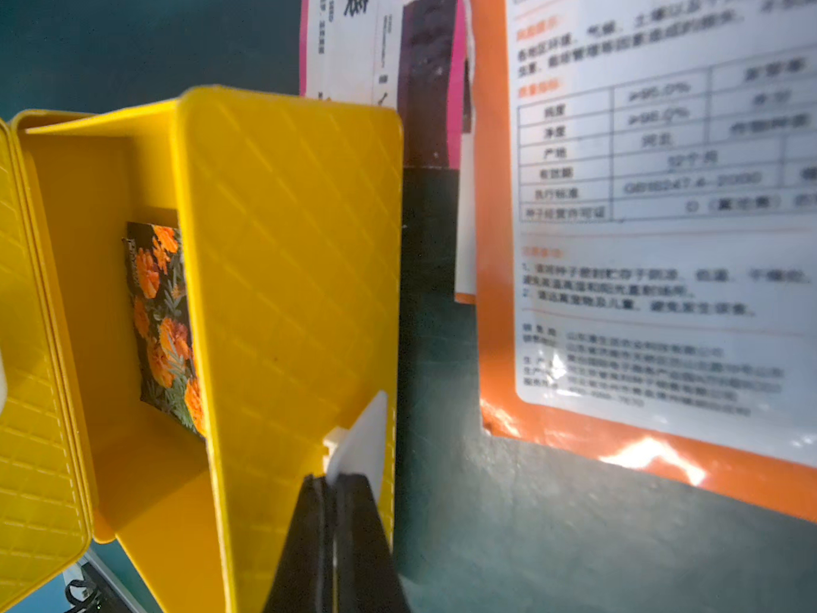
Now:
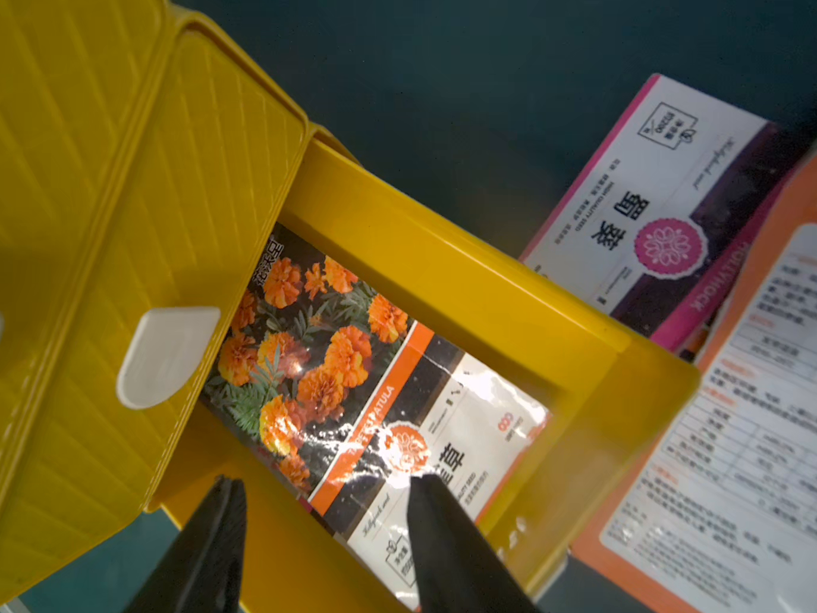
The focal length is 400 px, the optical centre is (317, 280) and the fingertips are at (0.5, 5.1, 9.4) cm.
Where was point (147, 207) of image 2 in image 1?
out of view
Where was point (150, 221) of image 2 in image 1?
out of view
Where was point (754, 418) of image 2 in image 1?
[596, 82]
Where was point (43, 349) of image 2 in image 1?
out of view
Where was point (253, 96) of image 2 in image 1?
out of view
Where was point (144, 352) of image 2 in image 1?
out of view
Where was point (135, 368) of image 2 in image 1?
out of view
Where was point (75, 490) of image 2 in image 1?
out of view
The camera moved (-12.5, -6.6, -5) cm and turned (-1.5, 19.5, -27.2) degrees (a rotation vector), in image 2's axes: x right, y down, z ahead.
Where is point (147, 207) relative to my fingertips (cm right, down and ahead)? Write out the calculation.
In image 1: out of view, so can't triangulate
Depth by eye ≈ 11.4 cm
Right of the camera ≈ -4.9 cm
Down from the camera ≈ -1.9 cm
Offset = (right, down, depth) − fingertips = (-4.9, -1.9, 11.4) − (0.5, 5.1, 9.4) = (-5.4, -7.0, 2.0) cm
If I closed now, would that point be between the fingertips? no
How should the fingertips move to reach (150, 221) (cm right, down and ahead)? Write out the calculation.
In image 1: out of view, so can't triangulate
Depth by eye ≈ 11.7 cm
Right of the camera = (x − centre x) × depth ÷ focal length = (150 − 317) × 11.7 ÷ 400 = -4.9 cm
Down from the camera = (y − centre y) × depth ÷ focal length = (221 − 280) × 11.7 ÷ 400 = -1.7 cm
Offset = (right, down, depth) − fingertips = (-4.9, -1.7, 11.7) − (0.5, 5.1, 9.4) = (-5.4, -6.8, 2.3) cm
If I closed now, would that point be between the fingertips? no
